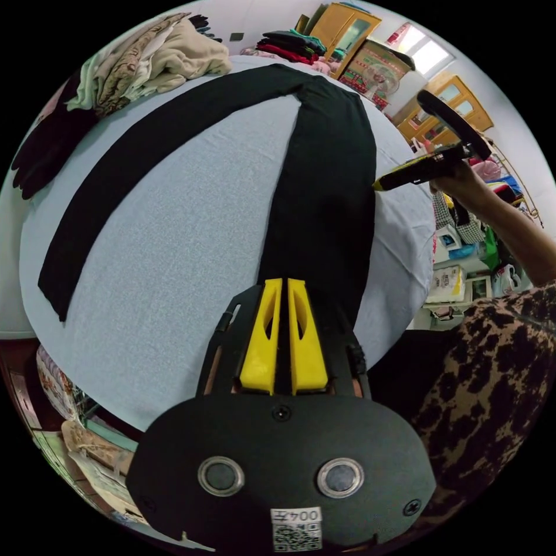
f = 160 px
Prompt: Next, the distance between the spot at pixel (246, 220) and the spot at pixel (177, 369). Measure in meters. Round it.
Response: Roughly 0.24m.

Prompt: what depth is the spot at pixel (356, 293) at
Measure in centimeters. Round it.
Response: It's roughly 25cm from the lens.

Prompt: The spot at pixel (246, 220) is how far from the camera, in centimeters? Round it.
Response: Its depth is about 24cm.

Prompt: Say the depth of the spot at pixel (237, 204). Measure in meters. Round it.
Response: About 0.24m from the camera.

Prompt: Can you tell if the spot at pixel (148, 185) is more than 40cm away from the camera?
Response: no

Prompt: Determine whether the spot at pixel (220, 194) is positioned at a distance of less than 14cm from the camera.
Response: no

